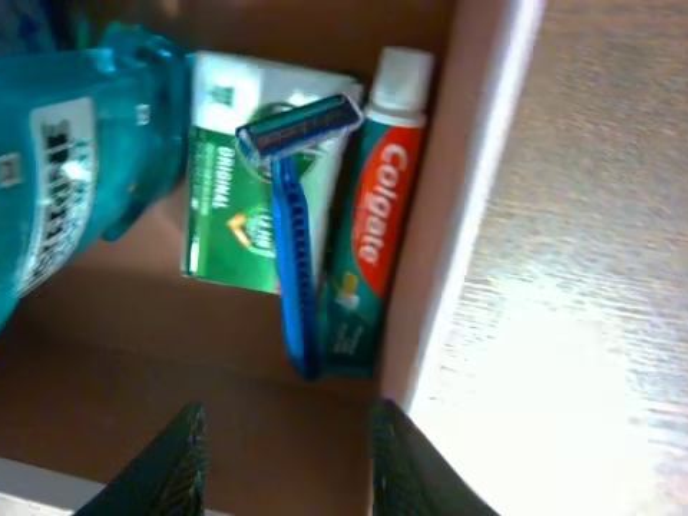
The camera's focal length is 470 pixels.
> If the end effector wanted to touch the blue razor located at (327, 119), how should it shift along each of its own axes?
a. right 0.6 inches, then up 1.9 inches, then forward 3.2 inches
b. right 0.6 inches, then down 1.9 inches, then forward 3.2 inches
a.
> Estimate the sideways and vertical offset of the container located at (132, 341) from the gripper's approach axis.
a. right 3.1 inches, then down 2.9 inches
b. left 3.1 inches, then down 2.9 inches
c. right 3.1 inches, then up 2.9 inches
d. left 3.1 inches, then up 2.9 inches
b.
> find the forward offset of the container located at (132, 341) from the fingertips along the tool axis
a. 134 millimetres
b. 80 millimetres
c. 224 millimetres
a.
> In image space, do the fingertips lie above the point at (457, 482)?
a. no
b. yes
b.
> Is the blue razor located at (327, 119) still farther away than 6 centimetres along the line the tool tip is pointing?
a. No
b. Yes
b.
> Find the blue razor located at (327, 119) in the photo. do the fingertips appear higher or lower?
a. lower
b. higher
a.
